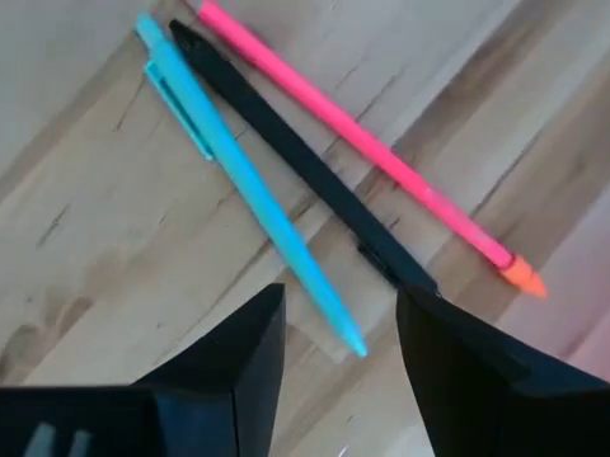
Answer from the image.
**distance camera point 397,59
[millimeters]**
about 161 millimeters

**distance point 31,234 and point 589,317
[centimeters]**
about 23.7 centimeters

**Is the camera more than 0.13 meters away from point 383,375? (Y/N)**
Y

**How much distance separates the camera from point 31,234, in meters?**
about 0.142 meters

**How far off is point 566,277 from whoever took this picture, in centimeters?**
about 18.7 centimeters

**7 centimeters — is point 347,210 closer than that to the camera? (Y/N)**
N

